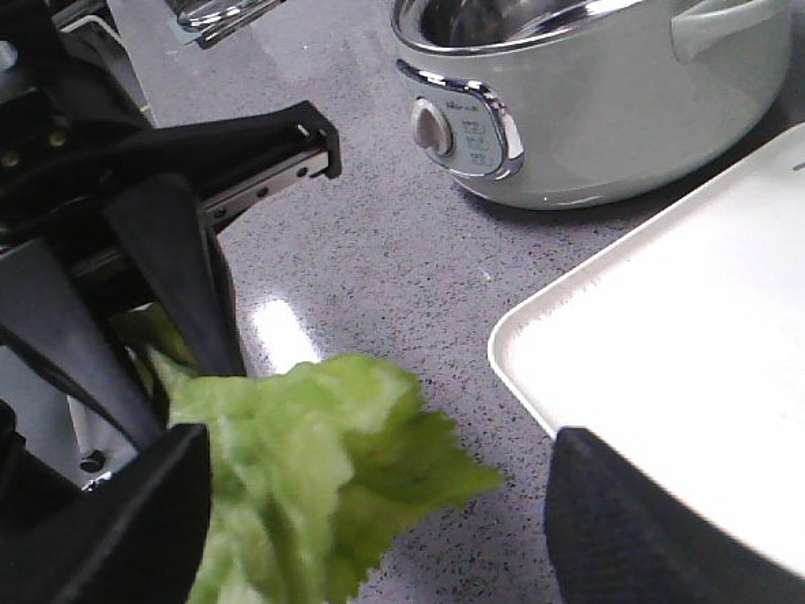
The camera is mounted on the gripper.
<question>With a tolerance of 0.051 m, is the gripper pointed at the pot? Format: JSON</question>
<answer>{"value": false}</answer>
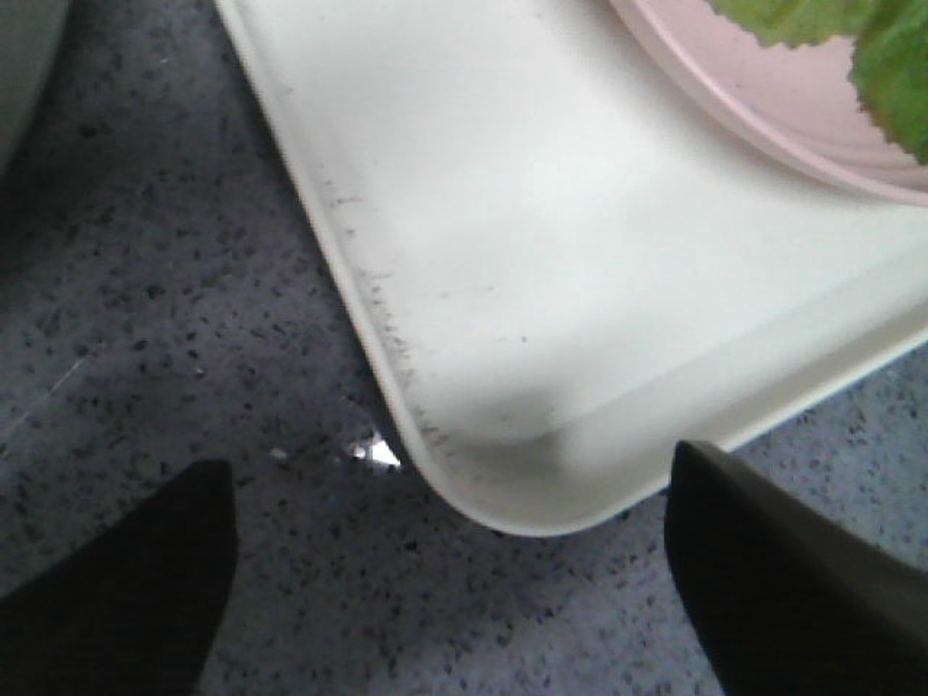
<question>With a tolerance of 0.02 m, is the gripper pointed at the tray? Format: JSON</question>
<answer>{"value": false}</answer>
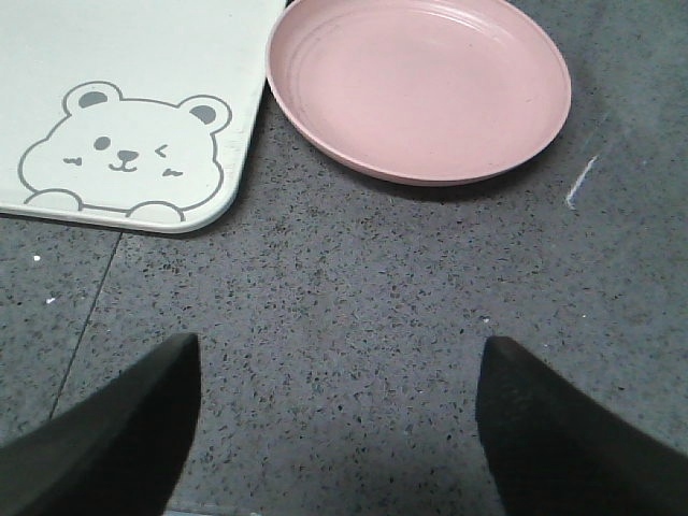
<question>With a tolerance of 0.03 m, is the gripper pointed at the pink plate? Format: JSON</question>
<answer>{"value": false}</answer>
